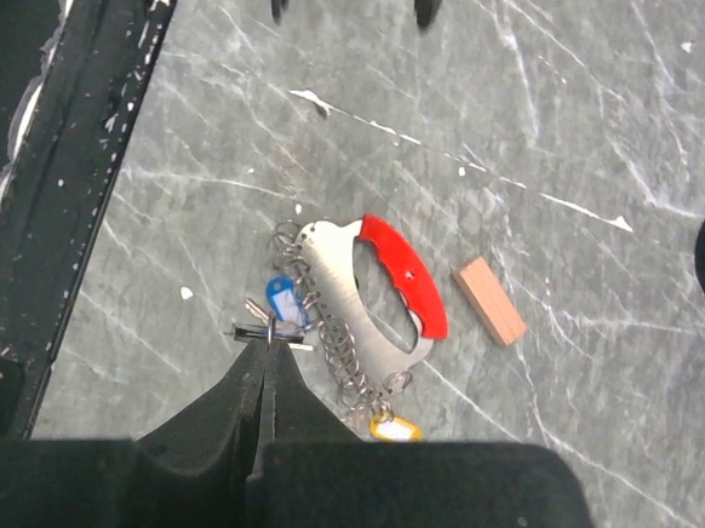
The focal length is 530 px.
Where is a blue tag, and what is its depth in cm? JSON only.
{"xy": [282, 297], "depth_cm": 40.3}
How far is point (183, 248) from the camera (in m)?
0.390
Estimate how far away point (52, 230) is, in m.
0.369
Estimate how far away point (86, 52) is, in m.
0.371
